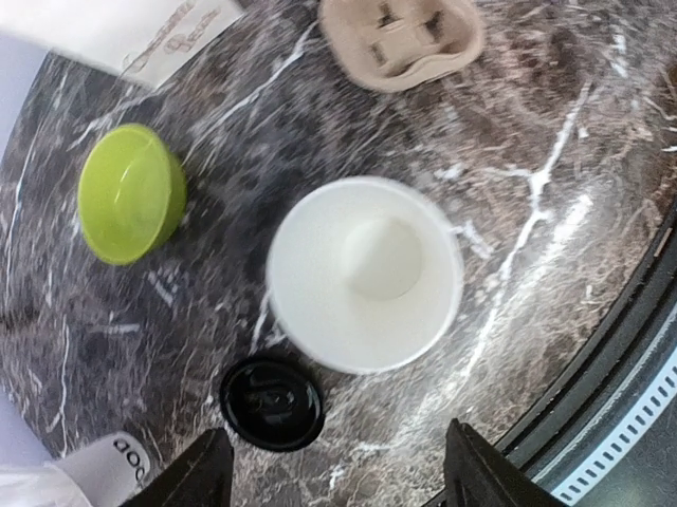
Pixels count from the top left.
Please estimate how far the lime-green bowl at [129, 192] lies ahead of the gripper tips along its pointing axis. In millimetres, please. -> 233 millimetres
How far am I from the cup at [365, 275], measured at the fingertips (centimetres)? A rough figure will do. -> 8 centimetres
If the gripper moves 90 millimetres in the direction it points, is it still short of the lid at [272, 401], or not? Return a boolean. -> true
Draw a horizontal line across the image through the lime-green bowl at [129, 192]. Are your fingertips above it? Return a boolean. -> false
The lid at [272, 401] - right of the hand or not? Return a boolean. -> false
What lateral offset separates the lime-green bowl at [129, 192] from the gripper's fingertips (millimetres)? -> left 189 millimetres
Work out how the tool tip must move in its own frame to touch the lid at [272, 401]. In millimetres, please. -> left 52 millimetres; down 143 millimetres; forward 149 millimetres
